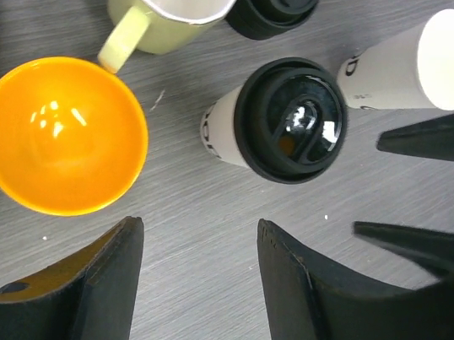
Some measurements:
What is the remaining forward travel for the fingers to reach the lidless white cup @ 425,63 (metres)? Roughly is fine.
To be level with the lidless white cup @ 425,63, the gripper must still advance 0.18 m.
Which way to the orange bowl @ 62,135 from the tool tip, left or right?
Relative to the gripper, the orange bowl @ 62,135 is on the left.
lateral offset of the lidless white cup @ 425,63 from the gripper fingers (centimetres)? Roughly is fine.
The off-center distance of the lidless white cup @ 425,63 from the gripper centerline is 20 cm to the right.
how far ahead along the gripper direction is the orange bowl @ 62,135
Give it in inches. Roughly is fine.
Ignoring sideways offset, the orange bowl @ 62,135 is ahead of the fingertips along the gripper's pointing direction by 5 in.
